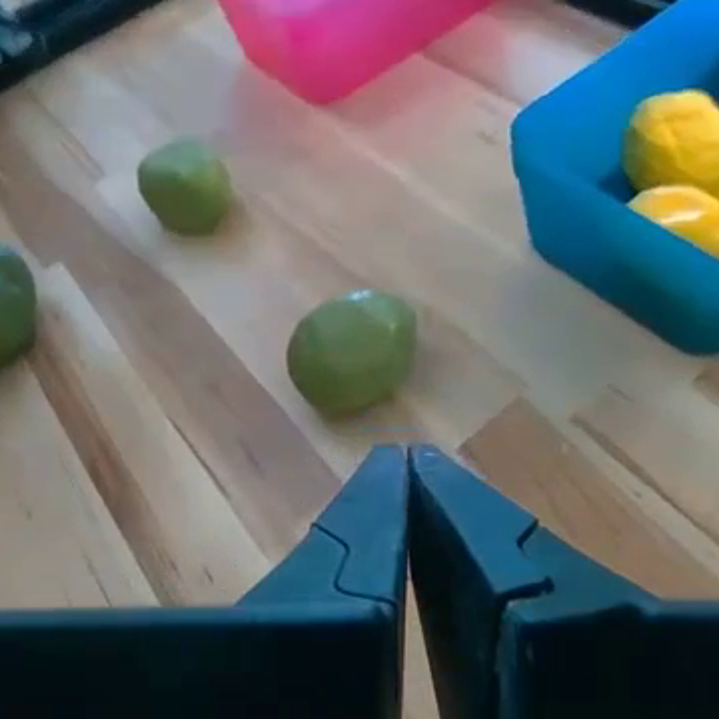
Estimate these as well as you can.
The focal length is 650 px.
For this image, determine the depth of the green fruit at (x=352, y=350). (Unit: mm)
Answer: 262
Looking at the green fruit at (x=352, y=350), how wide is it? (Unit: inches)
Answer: 2
